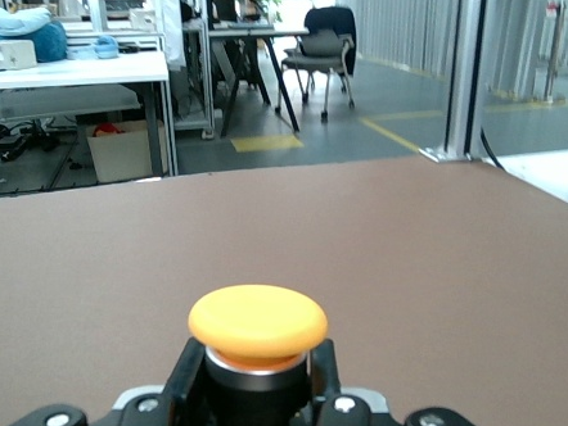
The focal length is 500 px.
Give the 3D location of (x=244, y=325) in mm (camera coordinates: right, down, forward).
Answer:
(-9, 27, 119)

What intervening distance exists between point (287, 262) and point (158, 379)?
0.153 metres

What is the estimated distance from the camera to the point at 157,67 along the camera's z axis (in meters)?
1.730

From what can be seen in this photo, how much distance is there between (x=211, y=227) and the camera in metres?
0.478

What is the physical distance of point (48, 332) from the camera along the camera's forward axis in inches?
13.26

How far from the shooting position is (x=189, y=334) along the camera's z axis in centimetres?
33.5

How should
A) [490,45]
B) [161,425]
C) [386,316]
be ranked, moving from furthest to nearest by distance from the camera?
[490,45] → [386,316] → [161,425]

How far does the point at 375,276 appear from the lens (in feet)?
1.297

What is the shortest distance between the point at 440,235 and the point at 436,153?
0.214 metres

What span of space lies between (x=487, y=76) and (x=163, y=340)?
0.498 meters

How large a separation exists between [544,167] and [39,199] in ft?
2.006

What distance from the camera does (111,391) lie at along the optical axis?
28.9 cm

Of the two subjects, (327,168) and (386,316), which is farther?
(327,168)

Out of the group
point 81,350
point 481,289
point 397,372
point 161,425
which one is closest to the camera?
point 161,425

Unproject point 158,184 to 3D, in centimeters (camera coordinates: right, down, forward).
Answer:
(-14.6, -3.4, 58.2)

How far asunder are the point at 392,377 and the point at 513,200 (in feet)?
1.019

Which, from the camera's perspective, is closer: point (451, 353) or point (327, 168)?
point (451, 353)

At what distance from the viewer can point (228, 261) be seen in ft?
1.377

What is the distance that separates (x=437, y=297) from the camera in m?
0.368

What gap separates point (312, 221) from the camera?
1.596 feet

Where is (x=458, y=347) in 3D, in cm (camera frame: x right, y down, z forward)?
(11.1, 8.6, 31.8)

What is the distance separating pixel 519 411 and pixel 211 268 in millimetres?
241

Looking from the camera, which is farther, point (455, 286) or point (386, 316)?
point (455, 286)
